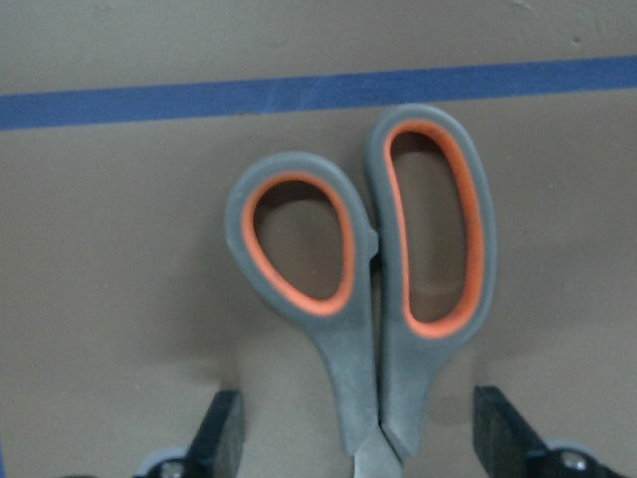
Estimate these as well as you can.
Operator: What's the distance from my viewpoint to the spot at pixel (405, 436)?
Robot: About 5.8 inches.
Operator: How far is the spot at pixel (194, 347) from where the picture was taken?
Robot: About 6.0 inches.
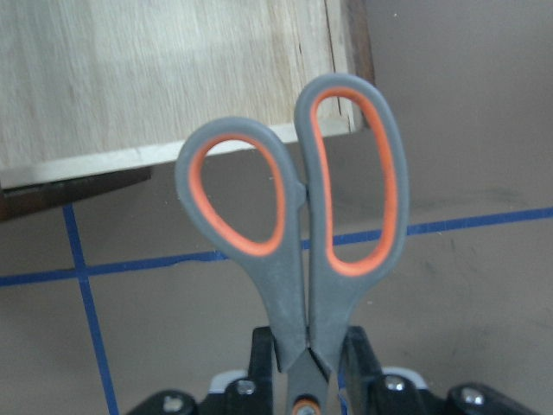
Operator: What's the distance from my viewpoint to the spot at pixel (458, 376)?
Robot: About 16.2 inches.
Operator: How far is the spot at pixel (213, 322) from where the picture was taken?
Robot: About 16.1 inches.
